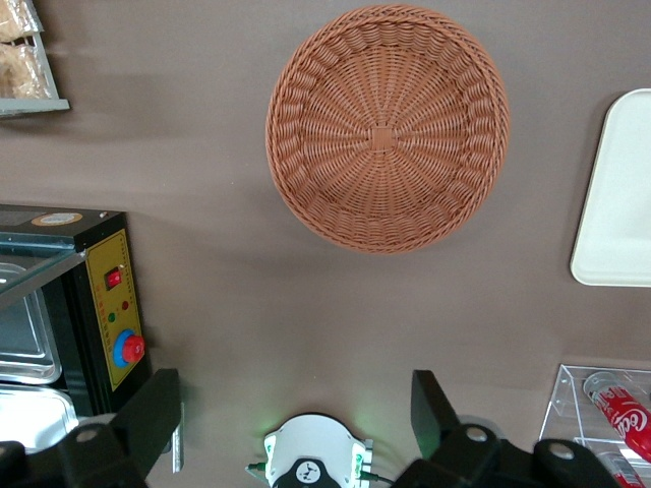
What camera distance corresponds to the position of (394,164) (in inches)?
21.06

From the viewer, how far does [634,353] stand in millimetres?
619

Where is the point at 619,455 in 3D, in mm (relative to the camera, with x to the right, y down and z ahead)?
(462, 327, 623)

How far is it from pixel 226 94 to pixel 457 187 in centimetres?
33.4

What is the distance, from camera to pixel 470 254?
1.913ft

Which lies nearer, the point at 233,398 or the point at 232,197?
the point at 232,197

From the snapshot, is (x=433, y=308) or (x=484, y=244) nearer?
(x=484, y=244)

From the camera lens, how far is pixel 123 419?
114mm

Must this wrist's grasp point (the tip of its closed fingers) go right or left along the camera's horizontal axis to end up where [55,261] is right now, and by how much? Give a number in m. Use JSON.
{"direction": "left", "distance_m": 0.317}

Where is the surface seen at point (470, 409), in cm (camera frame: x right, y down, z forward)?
(24.9, 28.0, 68.6)

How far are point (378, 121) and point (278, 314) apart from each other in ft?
1.117

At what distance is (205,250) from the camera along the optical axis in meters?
0.619

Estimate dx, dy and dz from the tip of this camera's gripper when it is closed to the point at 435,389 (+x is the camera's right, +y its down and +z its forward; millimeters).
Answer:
(48, -6, -34)

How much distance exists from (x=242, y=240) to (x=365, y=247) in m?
0.196

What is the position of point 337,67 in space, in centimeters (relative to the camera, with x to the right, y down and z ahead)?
(1.1, -22.8, 49.4)

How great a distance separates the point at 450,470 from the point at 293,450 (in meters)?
0.631

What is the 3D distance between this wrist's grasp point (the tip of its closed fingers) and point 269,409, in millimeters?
621

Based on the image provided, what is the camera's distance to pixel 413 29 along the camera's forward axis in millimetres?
444

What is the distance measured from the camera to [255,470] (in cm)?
77.6

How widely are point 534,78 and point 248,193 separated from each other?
0.407 metres

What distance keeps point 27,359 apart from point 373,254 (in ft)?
1.821

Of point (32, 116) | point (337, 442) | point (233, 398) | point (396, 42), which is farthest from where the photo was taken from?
point (233, 398)

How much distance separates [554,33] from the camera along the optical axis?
18.56 inches

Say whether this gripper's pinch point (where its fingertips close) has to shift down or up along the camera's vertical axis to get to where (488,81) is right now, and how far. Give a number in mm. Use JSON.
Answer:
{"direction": "up", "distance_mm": 242}

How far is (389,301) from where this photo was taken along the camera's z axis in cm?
62.4

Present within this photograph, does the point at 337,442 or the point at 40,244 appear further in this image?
the point at 337,442

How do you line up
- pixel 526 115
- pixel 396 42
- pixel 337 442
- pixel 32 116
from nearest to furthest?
pixel 396 42
pixel 526 115
pixel 32 116
pixel 337 442
